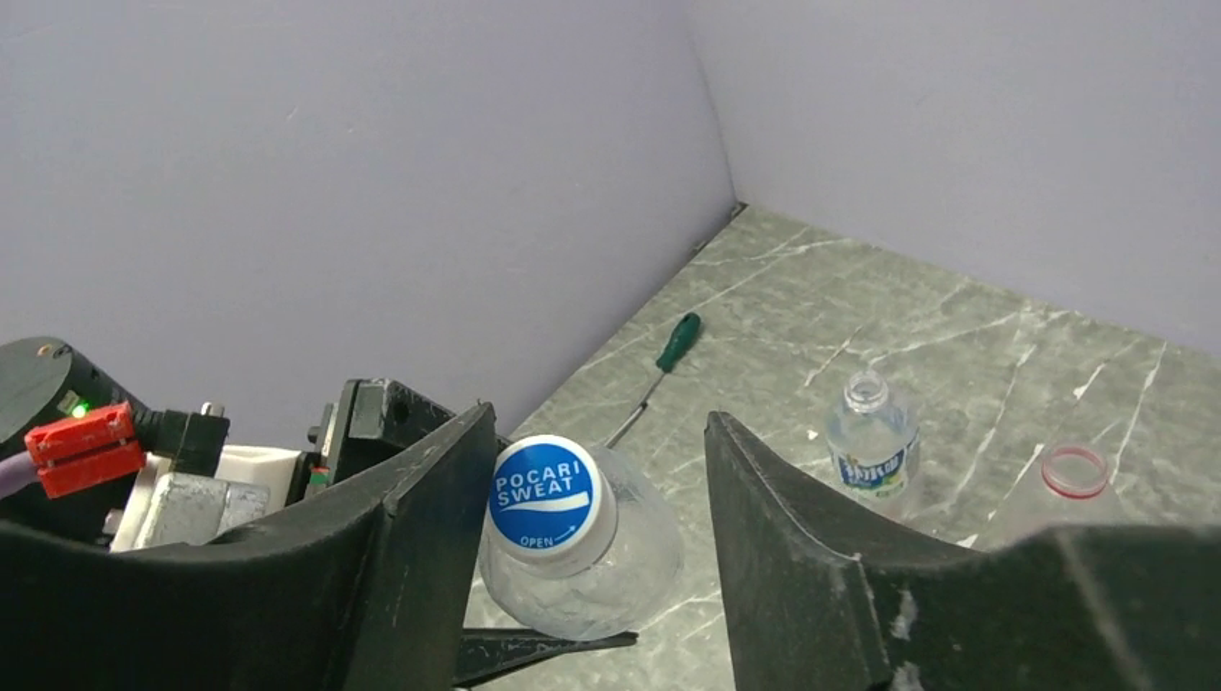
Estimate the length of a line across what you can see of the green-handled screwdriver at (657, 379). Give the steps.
Physical span ≈ 18.0 cm
Edge pixels: (624, 434), (696, 315)
Span in the image = √((696 - 624)² + (434 - 315)²) = 139 px
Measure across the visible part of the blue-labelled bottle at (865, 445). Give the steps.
Physical span ≈ 6.8 cm
Edge pixels: (828, 445), (917, 445)
Span in the image = 917 - 828 = 89 px
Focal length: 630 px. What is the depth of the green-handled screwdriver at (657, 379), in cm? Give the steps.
Distance = focal length · physical span / span in the image = 630 · 18.0 / 139 = 81.6 cm
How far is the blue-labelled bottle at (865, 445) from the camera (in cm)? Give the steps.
Distance = focal length · physical span / span in the image = 630 · 6.8 / 89 = 48.1 cm
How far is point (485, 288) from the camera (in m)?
0.762
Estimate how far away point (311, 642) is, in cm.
6.5
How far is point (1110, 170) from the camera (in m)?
0.530
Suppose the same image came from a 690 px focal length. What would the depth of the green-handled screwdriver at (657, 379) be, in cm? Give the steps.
Distance = focal length · physical span / span in the image = 690 · 18.0 / 139 = 89.4 cm
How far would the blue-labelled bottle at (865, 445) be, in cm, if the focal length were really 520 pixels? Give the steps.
Distance = focal length · physical span / span in the image = 520 · 6.8 / 89 = 39.7 cm
